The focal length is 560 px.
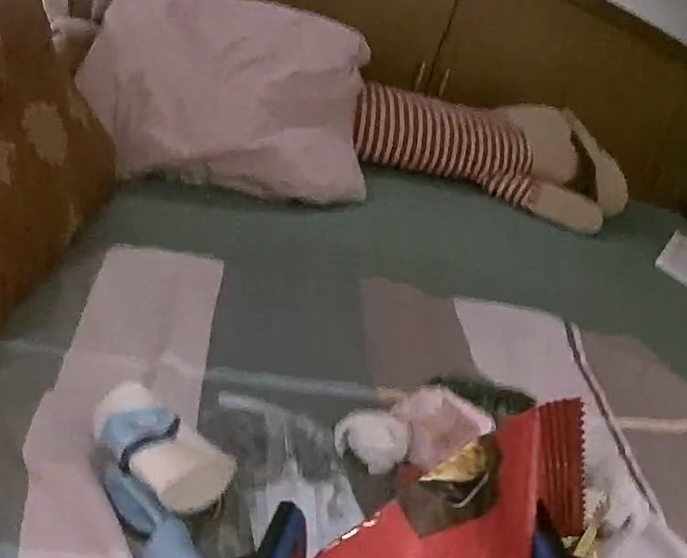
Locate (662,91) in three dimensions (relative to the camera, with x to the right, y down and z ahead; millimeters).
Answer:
(907, -595, 1390)

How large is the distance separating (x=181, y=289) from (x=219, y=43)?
1.640 feet

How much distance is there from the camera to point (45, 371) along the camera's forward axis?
1.347 feet

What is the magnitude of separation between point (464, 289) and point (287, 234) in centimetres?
23.7

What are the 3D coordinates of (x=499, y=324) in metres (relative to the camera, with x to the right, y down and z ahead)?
(0.186, 0.052, 0.645)

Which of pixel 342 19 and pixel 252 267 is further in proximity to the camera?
pixel 342 19

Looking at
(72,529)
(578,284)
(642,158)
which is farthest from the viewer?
(642,158)

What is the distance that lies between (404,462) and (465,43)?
1187 mm

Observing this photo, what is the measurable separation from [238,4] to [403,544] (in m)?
1.03

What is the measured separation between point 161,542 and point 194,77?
0.70m

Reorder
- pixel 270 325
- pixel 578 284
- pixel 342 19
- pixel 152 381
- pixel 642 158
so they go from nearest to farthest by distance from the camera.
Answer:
pixel 152 381 → pixel 270 325 → pixel 578 284 → pixel 342 19 → pixel 642 158

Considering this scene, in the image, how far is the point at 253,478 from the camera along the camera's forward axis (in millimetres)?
374

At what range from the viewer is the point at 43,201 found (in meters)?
0.47

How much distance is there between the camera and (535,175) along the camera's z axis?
1.09m

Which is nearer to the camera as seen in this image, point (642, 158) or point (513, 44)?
point (513, 44)

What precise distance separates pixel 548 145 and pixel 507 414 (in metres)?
0.82

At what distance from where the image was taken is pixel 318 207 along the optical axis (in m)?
0.81

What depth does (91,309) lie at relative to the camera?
1.609ft

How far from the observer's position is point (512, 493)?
10.0 centimetres

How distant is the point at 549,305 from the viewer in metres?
0.73

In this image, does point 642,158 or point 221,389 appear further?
point 642,158

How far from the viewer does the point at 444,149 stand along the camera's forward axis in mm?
1053

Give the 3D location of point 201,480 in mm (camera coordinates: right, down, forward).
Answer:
(-90, 121, 321)
